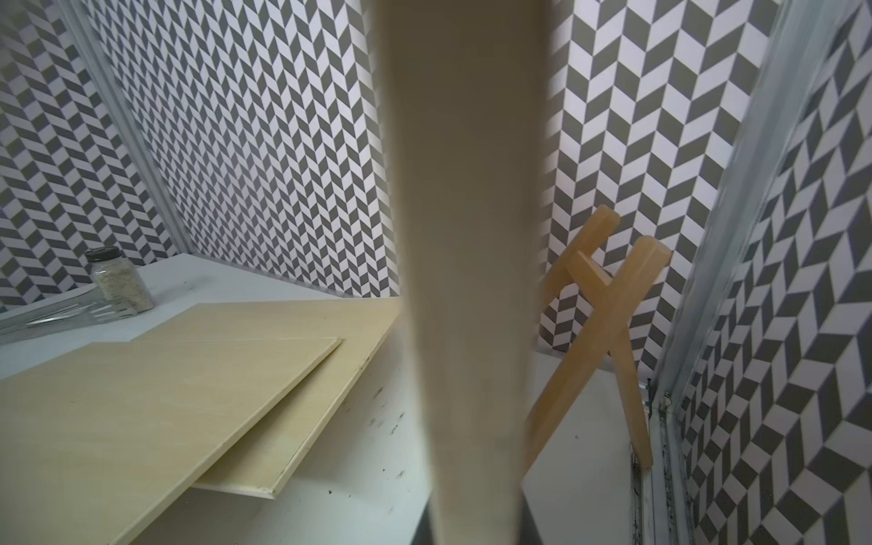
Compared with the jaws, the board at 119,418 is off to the left.
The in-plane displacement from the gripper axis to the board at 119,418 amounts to 297 millimetres left and 138 millimetres down.
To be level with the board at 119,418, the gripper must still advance 127 millimetres.
